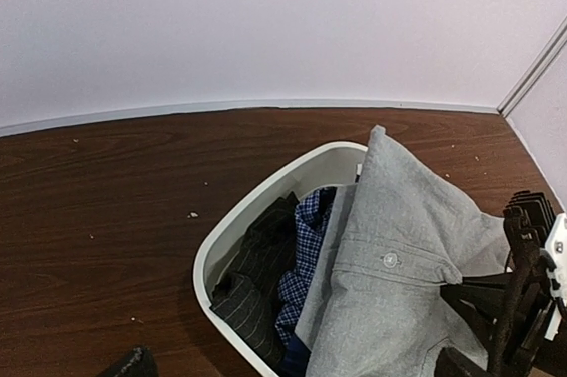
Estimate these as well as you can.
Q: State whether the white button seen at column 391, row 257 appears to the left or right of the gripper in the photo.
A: right
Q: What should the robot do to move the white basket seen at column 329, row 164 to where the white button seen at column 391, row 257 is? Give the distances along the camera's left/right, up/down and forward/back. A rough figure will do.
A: right by 3 centimeters, down by 9 centimeters, back by 17 centimeters
